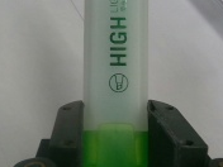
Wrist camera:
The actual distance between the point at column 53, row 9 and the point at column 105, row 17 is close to 14 cm.
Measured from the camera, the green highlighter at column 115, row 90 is 8 cm away.
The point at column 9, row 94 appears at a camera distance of 18 cm.
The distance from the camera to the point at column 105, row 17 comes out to 9 cm.
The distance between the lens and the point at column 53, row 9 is 22 cm.
